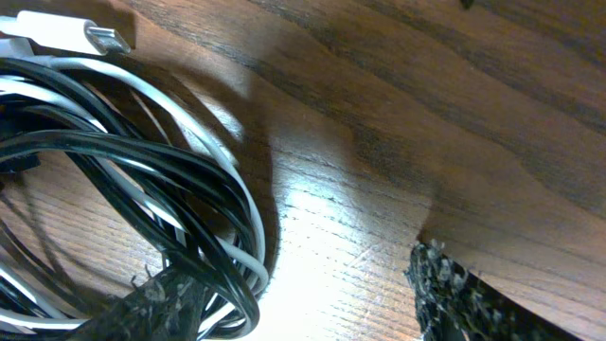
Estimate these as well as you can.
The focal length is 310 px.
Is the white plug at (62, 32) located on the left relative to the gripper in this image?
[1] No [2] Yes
[2]
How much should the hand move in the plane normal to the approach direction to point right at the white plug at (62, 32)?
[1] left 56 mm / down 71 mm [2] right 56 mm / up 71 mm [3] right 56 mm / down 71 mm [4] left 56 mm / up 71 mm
[4]
